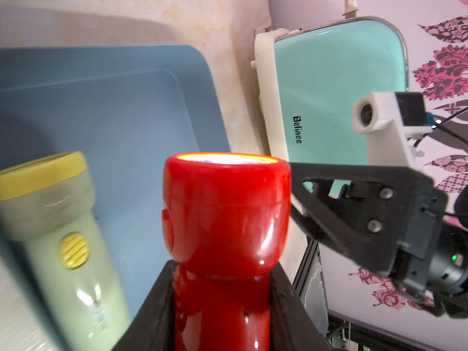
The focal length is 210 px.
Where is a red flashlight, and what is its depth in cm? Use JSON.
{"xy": [227, 207], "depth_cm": 6.3}
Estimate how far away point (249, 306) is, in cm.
6.8
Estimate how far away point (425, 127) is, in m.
0.18
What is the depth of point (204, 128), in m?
0.24
